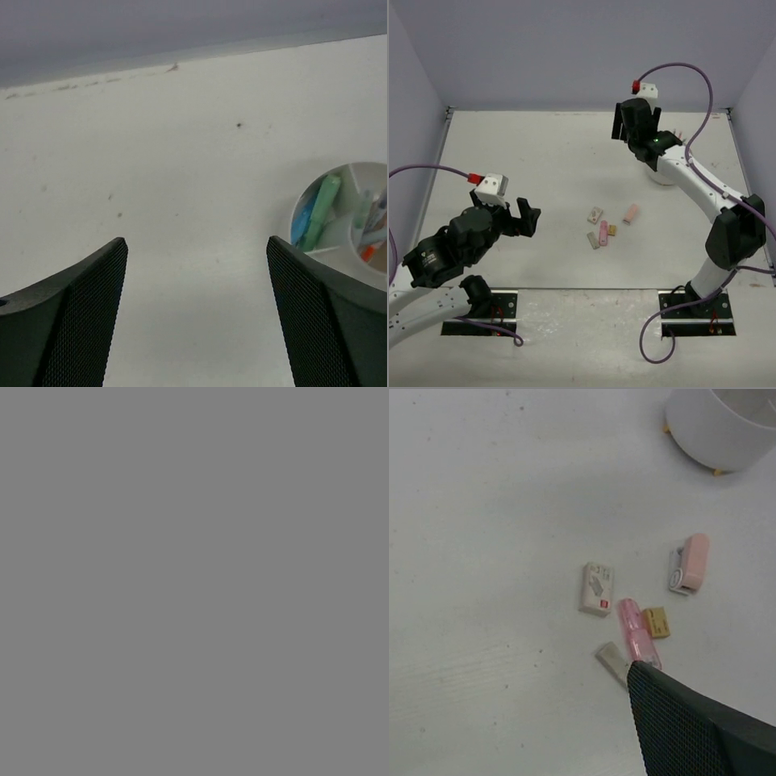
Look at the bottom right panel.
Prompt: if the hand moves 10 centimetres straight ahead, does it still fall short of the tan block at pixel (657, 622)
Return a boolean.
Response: True

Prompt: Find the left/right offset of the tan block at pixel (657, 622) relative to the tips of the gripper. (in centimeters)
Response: right by 15.4

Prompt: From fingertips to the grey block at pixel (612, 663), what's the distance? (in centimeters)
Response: 29.1

